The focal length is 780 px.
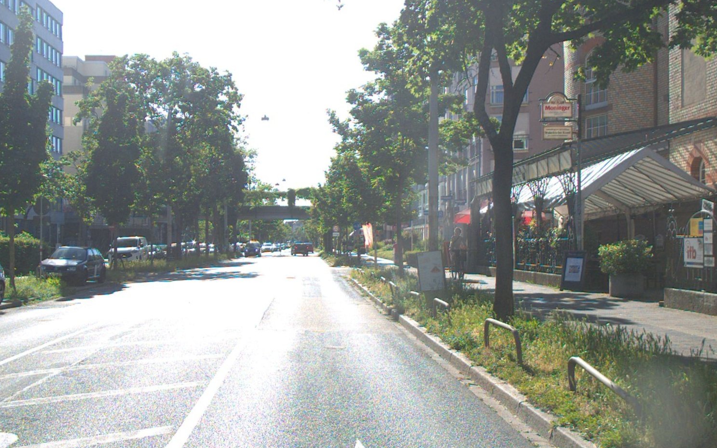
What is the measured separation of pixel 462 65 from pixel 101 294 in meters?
16.2

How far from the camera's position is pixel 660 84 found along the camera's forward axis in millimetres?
29224

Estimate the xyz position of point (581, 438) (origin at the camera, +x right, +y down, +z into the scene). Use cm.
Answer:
(170, 156, 600)

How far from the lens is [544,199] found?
24.2 meters

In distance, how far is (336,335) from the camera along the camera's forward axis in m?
13.8

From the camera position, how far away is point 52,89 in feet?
80.7

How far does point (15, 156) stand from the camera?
22700 mm

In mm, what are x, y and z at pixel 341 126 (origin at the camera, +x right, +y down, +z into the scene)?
(-564, -3050, 25617)

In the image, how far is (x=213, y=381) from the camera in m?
8.66

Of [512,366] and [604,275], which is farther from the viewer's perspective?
[604,275]

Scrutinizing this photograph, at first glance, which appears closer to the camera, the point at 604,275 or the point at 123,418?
the point at 123,418

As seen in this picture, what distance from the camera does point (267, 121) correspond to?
4928 centimetres

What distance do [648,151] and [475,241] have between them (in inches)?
346

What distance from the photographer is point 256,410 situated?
724 cm

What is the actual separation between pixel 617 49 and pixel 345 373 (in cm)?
733

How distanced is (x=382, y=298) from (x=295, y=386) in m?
12.2

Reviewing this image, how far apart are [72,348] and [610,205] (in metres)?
21.5

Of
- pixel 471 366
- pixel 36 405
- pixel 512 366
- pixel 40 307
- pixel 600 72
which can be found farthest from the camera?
pixel 40 307

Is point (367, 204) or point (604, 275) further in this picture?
point (367, 204)

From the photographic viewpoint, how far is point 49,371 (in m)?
9.19

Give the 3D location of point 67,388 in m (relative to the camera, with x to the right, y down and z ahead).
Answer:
(-3.05, 1.65, 8.03)

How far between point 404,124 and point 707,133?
27.7 ft

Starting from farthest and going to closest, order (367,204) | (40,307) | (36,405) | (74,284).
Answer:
(367,204) → (74,284) → (40,307) → (36,405)
